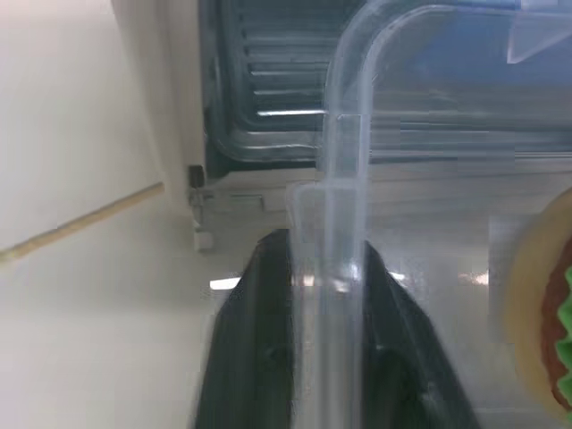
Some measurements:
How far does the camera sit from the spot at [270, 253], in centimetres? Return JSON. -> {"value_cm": 7.8}
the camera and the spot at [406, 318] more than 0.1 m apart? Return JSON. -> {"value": false}
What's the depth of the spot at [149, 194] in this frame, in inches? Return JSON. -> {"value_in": 7.5}
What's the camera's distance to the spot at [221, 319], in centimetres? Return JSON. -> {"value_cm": 6.8}
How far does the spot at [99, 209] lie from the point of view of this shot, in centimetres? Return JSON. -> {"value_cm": 18.8}
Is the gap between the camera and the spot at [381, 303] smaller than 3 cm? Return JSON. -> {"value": false}
